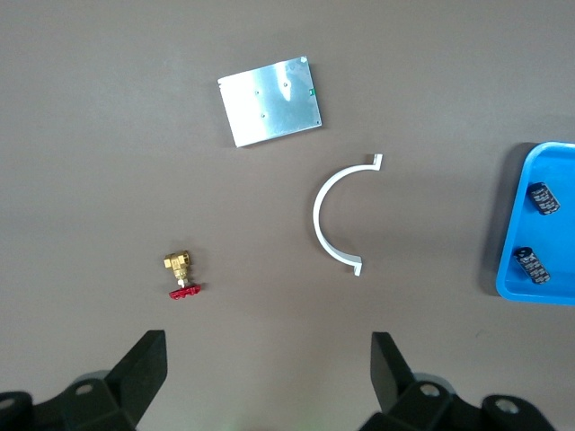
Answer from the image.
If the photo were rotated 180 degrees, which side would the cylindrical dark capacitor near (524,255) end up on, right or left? left
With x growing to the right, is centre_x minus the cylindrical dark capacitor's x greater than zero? no
